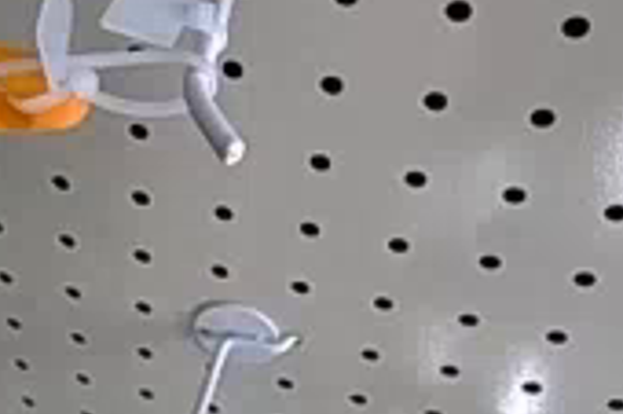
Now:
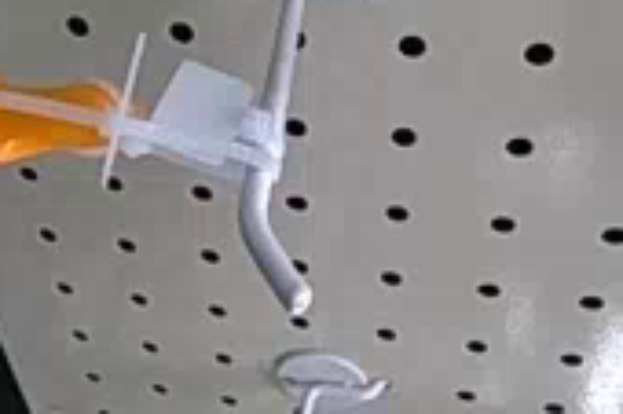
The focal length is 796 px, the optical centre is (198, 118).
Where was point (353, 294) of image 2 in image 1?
[273, 245]
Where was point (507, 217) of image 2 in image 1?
[420, 172]
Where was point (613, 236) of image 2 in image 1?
[513, 195]
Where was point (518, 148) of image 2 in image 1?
[434, 103]
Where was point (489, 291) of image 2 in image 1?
[398, 246]
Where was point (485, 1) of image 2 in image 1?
out of view
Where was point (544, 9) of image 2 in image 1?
out of view
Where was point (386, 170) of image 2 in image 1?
[313, 118]
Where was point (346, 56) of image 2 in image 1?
[284, 1]
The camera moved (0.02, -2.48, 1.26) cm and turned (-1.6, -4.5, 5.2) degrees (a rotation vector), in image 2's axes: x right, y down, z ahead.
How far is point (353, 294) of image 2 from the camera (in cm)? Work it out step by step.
In image 1: (273, 245)
Lens distortion: small
Without the rotation = (273, 245) rotated by (1.6, 4.5, -5.2) degrees = (347, 213)
Parallax in y = 213 − 294 = -81 px
Pixels from centre = 213 − 118 = 95 px
Depth = (focal length × move down − pixels from centre × move ahead) / parallax = (796 × (-2.48) − 95 × 1.26) / (-81) = (-1974.08 − 119.7) / (-81) = -2093.78 / (-81) = 25.8 cm
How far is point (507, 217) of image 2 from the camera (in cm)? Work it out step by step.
In image 1: (420, 172)
Lens distortion: small
Without the rotation = (420, 172) rotated by (1.6, 4.5, -5.2) degrees = (492, 127)
Parallax in y = 127 − 217 = -90 px
Pixels from centre = 127 − 118 = 9 px
Depth = (focal length × move down − pixels from centre × move ahead) / parallax = (796 × (-2.48) − 9 × 1.26) / (-90) = (-1974.08 − 11.34) / (-90) = -1985.42 / (-90) = 22.1 cm
